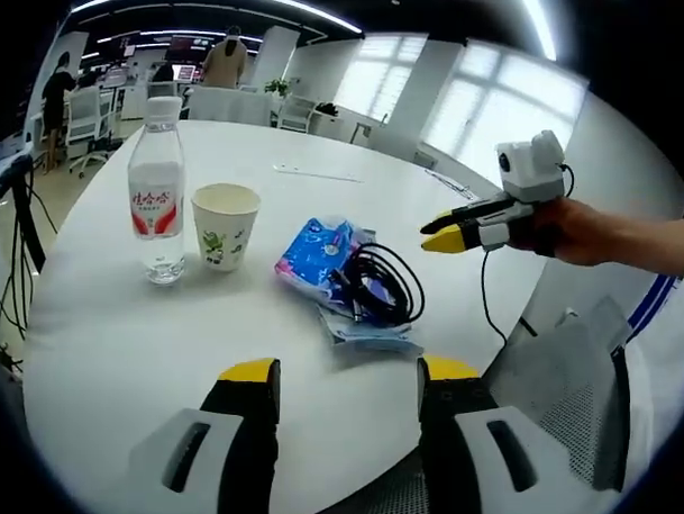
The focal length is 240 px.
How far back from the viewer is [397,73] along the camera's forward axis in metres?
2.889

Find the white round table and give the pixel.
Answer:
(118, 348)

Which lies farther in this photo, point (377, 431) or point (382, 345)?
point (382, 345)

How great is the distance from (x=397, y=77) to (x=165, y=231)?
4.075m

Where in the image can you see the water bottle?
(156, 199)

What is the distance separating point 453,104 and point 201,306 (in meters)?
3.271

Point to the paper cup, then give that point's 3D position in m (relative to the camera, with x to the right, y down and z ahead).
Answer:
(224, 222), at (-0.108, -0.032, 0.197)

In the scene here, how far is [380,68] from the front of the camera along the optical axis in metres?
3.126

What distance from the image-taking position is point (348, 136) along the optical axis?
3376mm

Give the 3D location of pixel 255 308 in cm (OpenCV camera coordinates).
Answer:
(-8.7, 5.2, 22.3)

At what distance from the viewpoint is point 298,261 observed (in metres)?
0.270

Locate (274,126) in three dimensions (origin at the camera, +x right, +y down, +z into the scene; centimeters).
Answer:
(-95.4, -181.7, 287.0)

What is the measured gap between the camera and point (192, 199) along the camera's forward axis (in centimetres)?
19.0

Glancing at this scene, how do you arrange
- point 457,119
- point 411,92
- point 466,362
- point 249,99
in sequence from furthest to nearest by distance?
point 411,92 > point 457,119 > point 249,99 > point 466,362

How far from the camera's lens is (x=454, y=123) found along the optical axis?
2.356 m

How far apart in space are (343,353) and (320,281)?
7.8cm

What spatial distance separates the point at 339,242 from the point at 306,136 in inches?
36.96

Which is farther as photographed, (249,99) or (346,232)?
(249,99)

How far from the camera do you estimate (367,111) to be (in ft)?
11.441

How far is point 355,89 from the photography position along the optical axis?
142.17 inches
